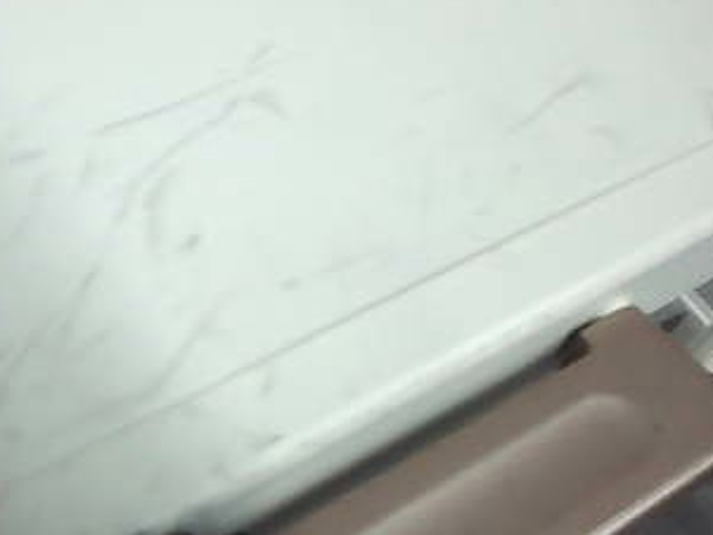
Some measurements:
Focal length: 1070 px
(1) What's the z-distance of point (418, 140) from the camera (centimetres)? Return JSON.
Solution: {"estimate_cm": 16.7}
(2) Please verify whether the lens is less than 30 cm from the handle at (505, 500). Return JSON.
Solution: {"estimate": true}
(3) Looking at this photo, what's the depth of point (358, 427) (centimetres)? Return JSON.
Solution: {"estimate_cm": 13.7}
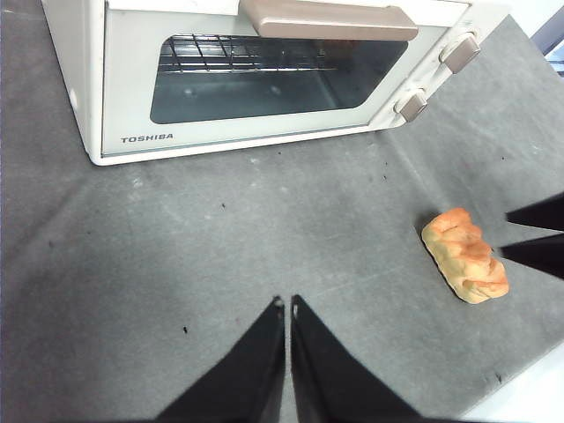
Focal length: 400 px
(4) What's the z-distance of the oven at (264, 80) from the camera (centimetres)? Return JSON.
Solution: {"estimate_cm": 45.9}
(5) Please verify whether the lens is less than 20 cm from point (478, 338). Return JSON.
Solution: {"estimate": false}
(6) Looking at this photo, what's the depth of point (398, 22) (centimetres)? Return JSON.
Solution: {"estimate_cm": 29.2}
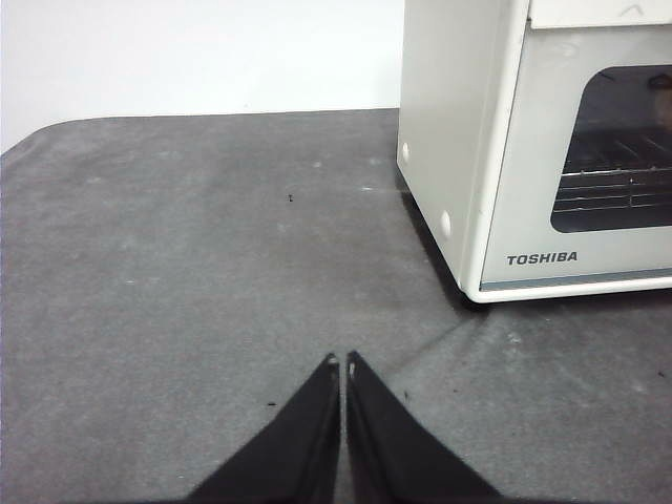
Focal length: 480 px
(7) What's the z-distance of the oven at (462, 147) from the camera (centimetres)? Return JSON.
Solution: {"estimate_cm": 26.9}
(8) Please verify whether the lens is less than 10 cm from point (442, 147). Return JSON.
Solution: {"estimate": false}
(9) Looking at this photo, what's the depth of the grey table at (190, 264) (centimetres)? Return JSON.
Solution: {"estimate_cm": 36.9}
